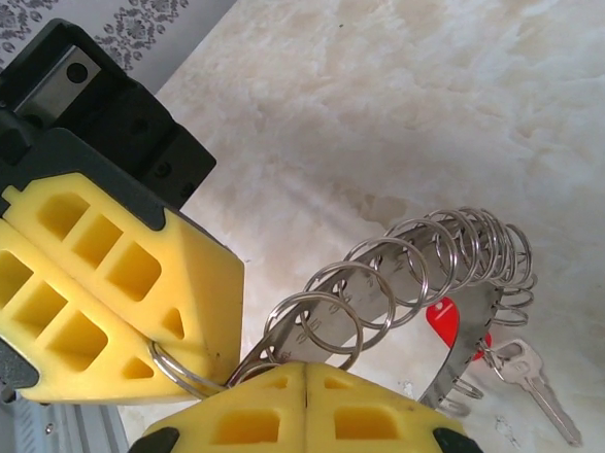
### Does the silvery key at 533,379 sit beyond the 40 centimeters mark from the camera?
No

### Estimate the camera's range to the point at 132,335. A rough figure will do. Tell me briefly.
Around 9 centimeters.

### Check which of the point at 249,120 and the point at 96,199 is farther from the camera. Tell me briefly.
That would be the point at 249,120.

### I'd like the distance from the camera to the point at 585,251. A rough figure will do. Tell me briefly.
Estimated at 22 centimeters.

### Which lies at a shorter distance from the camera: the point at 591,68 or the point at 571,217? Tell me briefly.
The closer one is the point at 571,217.

